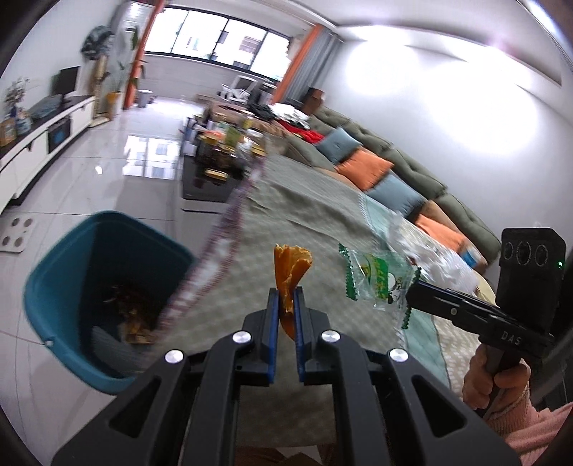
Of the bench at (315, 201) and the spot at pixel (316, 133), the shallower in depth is the bench at (315, 201).
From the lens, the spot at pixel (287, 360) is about 13.8 centimetres away.
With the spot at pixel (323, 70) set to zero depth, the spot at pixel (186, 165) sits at -197.1 centimetres.
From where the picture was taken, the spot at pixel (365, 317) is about 20.5 centimetres away.
